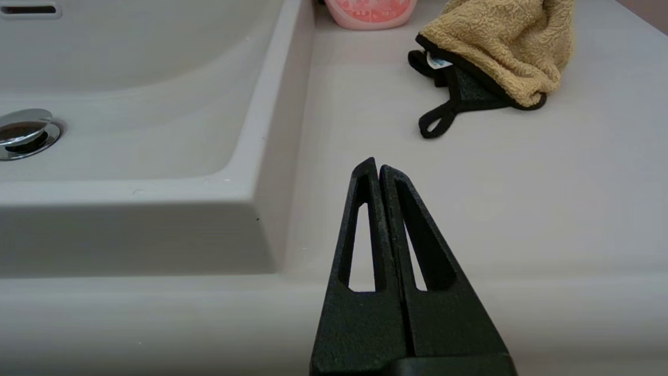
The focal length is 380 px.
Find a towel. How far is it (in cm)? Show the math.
Location: (499, 35)
Edge pixels: (422, 46), (572, 46)
Size in pixels = 572 - 422 = 150 px
Physical size ≈ 12.0 cm
Distance from the camera = focal length · physical size / size in pixels = 380 · 12.0 / 150 = 30.4 cm
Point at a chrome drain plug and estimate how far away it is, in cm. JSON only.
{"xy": [23, 132], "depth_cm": 37.4}
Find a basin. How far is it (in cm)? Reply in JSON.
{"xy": [163, 61], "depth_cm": 40.7}
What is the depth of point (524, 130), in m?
0.294
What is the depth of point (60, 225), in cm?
17.8
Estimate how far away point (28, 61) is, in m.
0.422
